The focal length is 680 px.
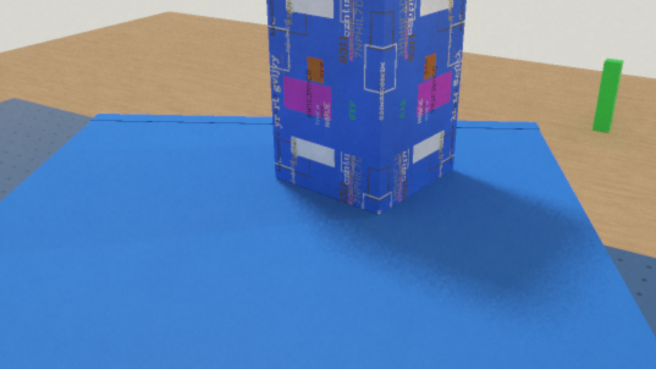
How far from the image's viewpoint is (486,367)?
234 millimetres

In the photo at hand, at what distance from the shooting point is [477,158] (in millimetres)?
401

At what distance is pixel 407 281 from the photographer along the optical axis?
283mm

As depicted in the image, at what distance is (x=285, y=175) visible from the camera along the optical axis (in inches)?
14.64

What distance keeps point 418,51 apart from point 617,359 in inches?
6.44

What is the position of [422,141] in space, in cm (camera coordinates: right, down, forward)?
(4.9, -2.2, 34.9)

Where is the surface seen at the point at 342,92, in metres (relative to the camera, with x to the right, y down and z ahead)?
(0.007, -0.044, 0.325)

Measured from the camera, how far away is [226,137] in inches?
17.12

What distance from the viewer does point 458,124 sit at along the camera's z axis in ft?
1.483

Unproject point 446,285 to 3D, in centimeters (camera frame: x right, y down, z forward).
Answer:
(4.9, 4.2, 28.0)

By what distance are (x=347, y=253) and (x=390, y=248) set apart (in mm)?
20

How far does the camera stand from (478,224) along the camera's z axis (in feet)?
1.075

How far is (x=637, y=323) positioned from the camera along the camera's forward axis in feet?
0.837

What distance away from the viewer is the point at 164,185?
37.2cm
